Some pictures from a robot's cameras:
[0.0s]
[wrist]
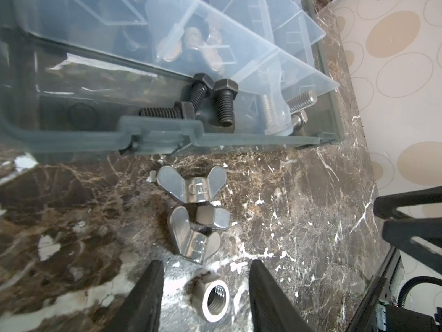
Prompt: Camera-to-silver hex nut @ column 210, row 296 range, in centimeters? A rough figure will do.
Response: Somewhere near 13 centimeters.

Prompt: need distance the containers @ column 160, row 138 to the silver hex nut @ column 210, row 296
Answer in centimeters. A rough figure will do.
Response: Roughly 11 centimeters.

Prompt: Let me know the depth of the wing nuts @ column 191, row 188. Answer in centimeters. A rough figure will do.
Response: 13 centimeters from the camera.

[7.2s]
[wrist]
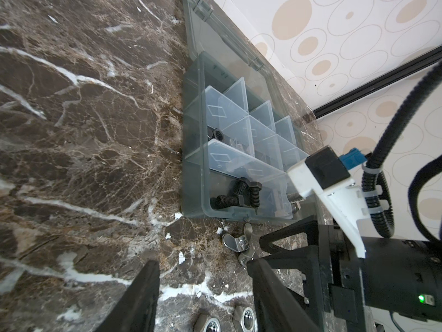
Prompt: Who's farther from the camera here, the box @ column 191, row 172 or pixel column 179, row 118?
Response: pixel column 179, row 118

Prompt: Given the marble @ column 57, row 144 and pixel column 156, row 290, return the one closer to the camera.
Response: Pixel column 156, row 290 is closer.

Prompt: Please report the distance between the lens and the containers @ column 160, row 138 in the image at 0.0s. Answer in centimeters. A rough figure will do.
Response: Depth: 8 centimeters.

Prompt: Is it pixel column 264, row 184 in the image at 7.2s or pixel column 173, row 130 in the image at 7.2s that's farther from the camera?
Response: Pixel column 264, row 184 in the image at 7.2s, it's more distant.

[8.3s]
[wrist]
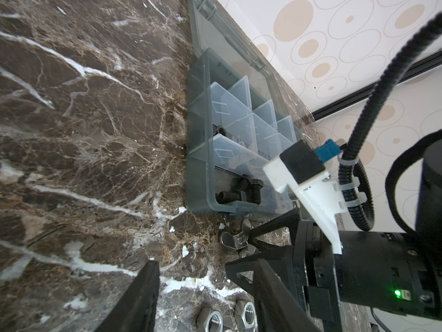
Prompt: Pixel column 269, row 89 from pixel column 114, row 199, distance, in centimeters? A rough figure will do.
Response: Close to 48 centimeters.

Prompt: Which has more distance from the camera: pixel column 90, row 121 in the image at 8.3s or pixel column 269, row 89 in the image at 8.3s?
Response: Pixel column 269, row 89 in the image at 8.3s is farther.

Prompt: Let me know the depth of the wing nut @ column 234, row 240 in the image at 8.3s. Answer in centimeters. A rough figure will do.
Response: I'd say 24 centimeters.

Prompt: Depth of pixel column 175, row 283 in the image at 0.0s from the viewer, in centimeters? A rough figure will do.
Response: That's 12 centimeters.

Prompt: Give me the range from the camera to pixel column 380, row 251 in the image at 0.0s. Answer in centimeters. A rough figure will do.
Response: Maybe 45 centimeters.

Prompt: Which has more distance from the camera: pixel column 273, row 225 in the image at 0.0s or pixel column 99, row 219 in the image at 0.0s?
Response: Pixel column 273, row 225 in the image at 0.0s, I'd say.

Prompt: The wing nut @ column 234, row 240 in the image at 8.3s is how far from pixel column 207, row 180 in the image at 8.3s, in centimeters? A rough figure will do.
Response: Somewhere around 10 centimeters.

